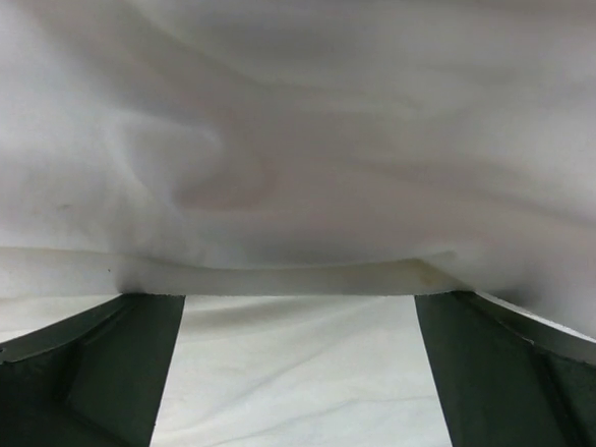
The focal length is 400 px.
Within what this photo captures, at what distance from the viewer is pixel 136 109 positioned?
0.398 feet

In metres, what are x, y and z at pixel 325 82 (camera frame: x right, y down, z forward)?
(0.008, -0.041, 0.118)

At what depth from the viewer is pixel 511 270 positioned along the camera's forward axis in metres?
0.146

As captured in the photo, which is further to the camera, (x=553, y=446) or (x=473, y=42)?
(x=473, y=42)

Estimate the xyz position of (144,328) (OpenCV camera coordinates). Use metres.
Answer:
(-0.043, 0.029, 0.111)

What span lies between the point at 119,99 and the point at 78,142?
0.071 ft

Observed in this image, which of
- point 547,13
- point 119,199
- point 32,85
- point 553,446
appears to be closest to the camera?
point 553,446

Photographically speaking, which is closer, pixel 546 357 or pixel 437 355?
pixel 546 357

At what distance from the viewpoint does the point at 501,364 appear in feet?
0.275

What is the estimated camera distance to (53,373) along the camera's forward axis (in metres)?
0.071

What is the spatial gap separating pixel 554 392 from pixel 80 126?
0.139 meters

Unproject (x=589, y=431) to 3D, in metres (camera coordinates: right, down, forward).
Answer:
(0.045, 0.032, 0.060)

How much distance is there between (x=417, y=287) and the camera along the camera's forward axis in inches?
6.24

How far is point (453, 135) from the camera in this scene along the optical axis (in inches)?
4.95

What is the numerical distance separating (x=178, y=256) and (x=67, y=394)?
7.6 centimetres

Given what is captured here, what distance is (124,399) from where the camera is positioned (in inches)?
3.89

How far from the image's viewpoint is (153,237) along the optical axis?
14.3cm

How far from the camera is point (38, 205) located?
0.137 meters

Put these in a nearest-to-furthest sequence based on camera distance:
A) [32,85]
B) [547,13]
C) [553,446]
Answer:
[553,446], [547,13], [32,85]

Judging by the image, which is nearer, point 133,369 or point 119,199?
point 133,369

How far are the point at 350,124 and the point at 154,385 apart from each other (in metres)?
0.099

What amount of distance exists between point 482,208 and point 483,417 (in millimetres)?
72

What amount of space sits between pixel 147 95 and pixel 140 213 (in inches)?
1.62
